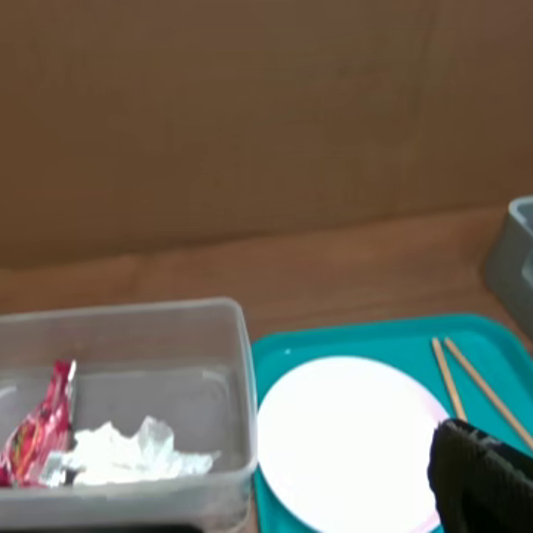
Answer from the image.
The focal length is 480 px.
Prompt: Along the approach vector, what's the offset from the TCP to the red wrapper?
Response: About 282 mm.

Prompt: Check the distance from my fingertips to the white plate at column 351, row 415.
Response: About 433 mm.

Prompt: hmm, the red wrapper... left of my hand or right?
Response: Left.

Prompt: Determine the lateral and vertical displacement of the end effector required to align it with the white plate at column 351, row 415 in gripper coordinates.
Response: Right: 150 mm; down: 275 mm.

